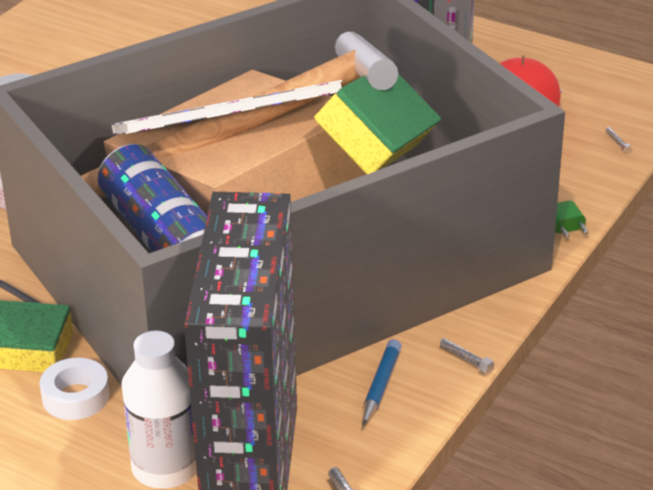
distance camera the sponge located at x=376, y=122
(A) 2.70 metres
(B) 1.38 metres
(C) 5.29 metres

B

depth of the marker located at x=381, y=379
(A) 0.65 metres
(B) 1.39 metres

B

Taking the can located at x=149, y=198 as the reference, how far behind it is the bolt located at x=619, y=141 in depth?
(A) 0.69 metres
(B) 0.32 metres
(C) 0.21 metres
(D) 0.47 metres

B

